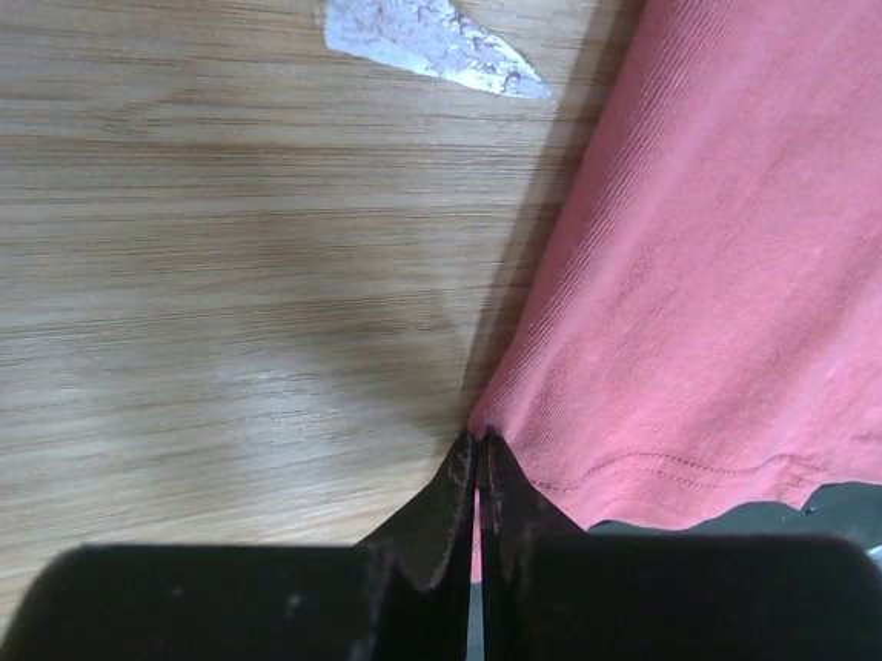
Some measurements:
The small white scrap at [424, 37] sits 4in from the gripper's fingertips.
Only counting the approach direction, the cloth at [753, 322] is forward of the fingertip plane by 1in.
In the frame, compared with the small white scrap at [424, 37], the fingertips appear lower.
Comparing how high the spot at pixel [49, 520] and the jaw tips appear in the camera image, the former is lower.
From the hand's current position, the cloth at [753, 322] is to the right.
